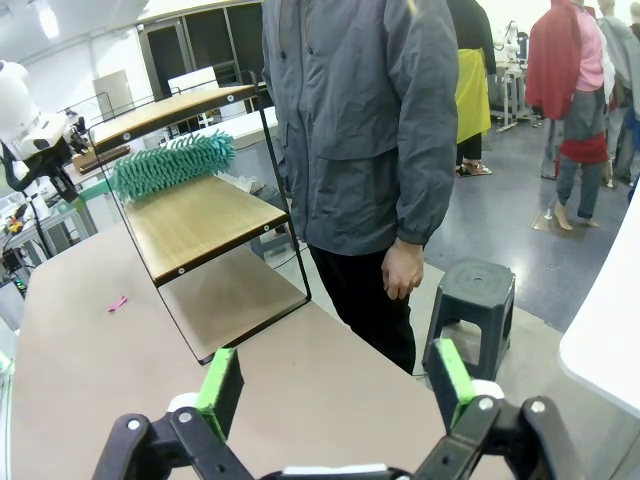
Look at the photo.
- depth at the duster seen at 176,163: 74 centimeters.
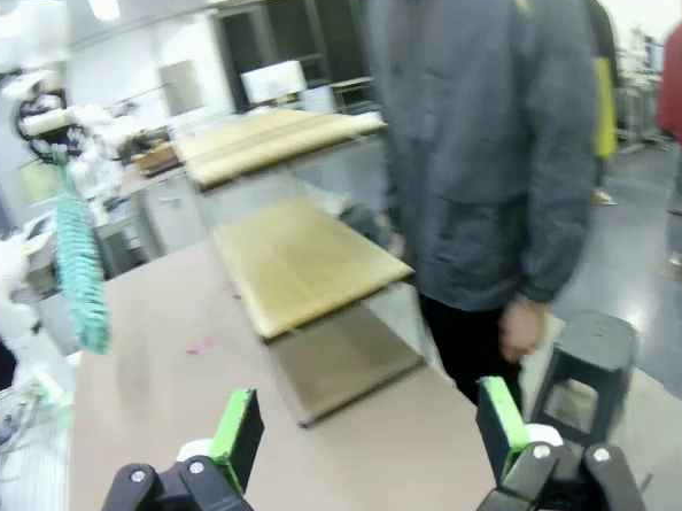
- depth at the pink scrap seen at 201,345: 74 centimeters.
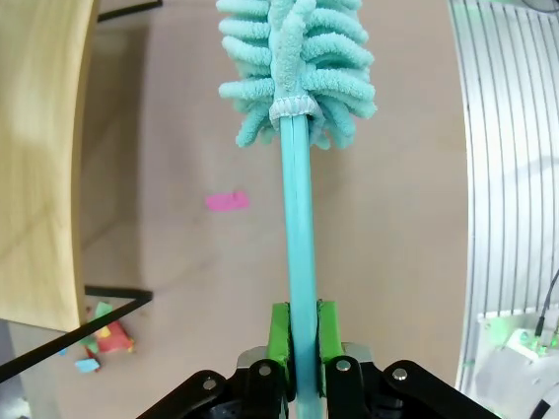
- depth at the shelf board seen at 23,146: 27 centimeters.
